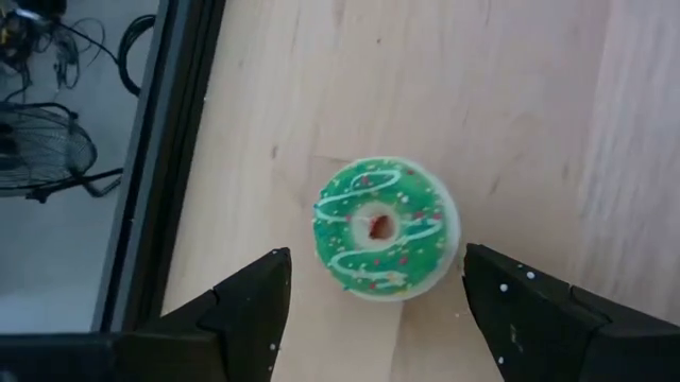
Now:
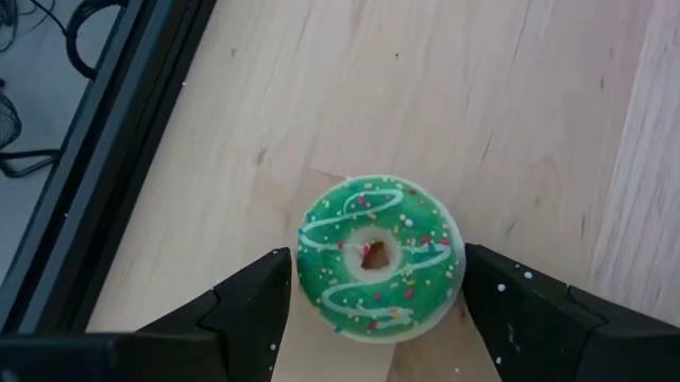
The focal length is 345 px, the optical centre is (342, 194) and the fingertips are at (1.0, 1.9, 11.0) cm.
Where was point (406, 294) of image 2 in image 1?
[401, 261]
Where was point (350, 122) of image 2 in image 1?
[344, 109]
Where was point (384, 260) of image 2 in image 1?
[389, 231]
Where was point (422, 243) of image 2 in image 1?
[416, 217]
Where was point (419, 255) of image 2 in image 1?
[413, 228]
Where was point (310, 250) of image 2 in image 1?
[322, 222]
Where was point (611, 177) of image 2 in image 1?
[589, 126]
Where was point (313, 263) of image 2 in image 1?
[325, 233]
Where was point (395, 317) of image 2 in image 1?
[391, 280]
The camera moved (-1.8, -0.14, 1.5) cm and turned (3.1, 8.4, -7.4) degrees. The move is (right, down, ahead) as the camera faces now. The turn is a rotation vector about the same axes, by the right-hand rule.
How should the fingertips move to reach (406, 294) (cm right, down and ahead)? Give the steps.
In image 1: (401, 261)
Lens distortion: small
Without the rotation = (401, 261) rotated by (-3.1, -8.4, 7.4) degrees = (340, 283)
Shift in x = 340 - 406 = -66 px
Pixels from centre = 340 - 342 = -2 px
Depth = (focal length * move right - pixels from centre * move ahead) / shift = (345 * (-1.8) - (-2) * 1.5) / (-66) = (-621 - (-3)) / (-66) = -618 / (-66) = 9.4 cm
Right of the camera = (x - centre x) * depth / focal length = (406 - 342) * 9.4 / 345 = 1.7 cm
Down from the camera = (y - centre y) * depth / focal length = (294 - 194) * 9.4 / 345 = 2.7 cm
Offset = (right, down, depth) - fingertips = (1.7, 2.7, 9.4) - (1.0, 1.9, 11.0) = (0.7, 0.8, -1.6) cm
Is that point where the fingertips would close? yes
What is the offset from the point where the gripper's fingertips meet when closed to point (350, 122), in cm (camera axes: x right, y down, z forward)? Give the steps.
In image 1: (344, 109)
Lens distortion: small
Without the rotation = (344, 109) rotated by (-3.1, -8.4, 7.4) degrees = (303, 126)
Shift in x = 303 - 350 = -47 px
Pixels from centre = 303 - 342 = -39 px
Depth = (focal length * move right - pixels from centre * move ahead) / shift = (345 * (-1.8) - (-39) * 1.5) / (-47) = (-621 - (-58.5)) / (-47) = -562.5 / (-47) = 12.0 cm
Right of the camera = (x - centre x) * depth / focal length = (350 - 342) * 12.0 / 345 = 0.3 cm
Down from the camera = (y - centre y) * depth / focal length = (122 - 194) * 12.0 / 345 = -2.5 cm
Offset = (right, down, depth) - fingertips = (0.3, -2.5, 12.0) - (1.0, 1.9, 11.0) = (-0.7, -4.4, 1.0) cm
Is that point where the fingertips would close? no
